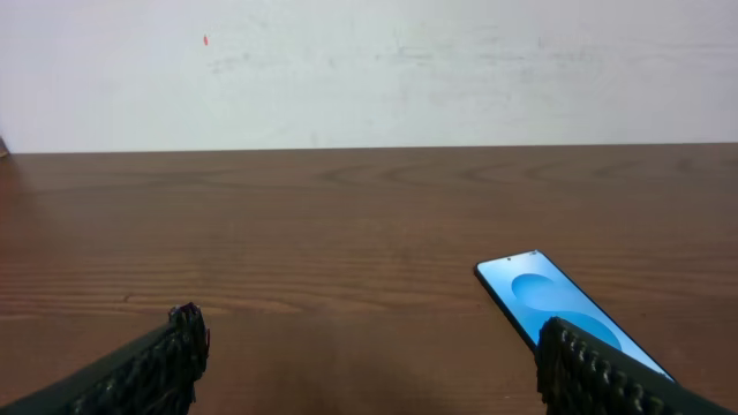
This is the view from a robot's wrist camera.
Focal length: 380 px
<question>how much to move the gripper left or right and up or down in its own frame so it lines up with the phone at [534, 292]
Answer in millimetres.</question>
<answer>Shift 143 millimetres right and 138 millimetres down.</answer>
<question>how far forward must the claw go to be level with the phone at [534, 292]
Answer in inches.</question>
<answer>7.5 inches in the pointing direction.</answer>
